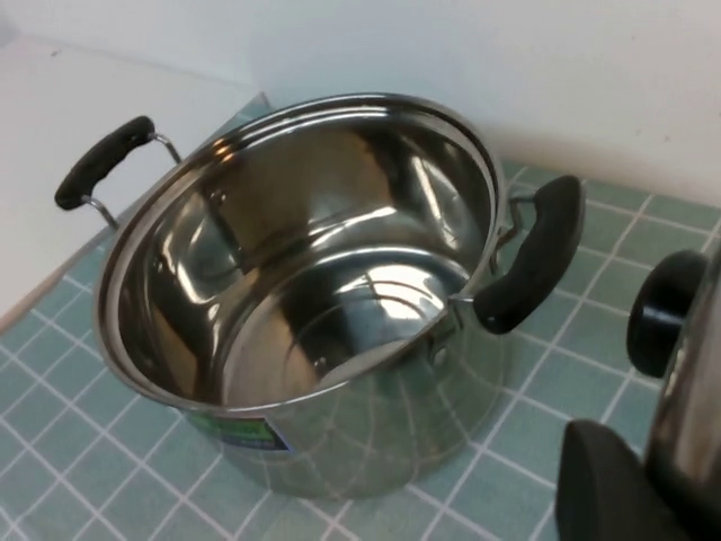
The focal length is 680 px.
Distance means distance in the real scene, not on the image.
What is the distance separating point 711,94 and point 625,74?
0.053 meters

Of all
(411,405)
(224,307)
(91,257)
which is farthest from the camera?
(91,257)

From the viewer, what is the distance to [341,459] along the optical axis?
0.347 metres

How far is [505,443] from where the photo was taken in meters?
0.392

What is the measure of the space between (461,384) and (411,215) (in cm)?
15.0

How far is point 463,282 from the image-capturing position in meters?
0.449

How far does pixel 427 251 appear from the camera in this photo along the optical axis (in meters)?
0.473

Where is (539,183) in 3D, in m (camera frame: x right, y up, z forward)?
(0.140, 0.079, 0.530)

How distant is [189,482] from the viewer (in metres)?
0.438

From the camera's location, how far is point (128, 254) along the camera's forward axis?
41.6 cm

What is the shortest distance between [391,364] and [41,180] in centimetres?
60.5

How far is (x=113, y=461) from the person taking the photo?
1.539 feet

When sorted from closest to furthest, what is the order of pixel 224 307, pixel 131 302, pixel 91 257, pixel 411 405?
pixel 411 405
pixel 131 302
pixel 224 307
pixel 91 257

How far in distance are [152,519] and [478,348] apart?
23.5 centimetres

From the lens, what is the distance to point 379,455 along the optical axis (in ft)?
1.163

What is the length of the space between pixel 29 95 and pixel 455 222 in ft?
2.397

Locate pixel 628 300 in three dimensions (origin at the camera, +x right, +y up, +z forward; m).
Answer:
(0.169, -0.009, 0.432)

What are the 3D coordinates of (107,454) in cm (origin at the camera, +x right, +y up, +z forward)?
(-17.3, -11.7, 47.4)

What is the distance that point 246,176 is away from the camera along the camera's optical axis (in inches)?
18.36

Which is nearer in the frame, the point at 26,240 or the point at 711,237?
the point at 711,237

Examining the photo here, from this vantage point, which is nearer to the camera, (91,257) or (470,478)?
(470,478)

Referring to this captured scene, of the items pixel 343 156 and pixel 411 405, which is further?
pixel 343 156

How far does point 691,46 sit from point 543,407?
225 millimetres
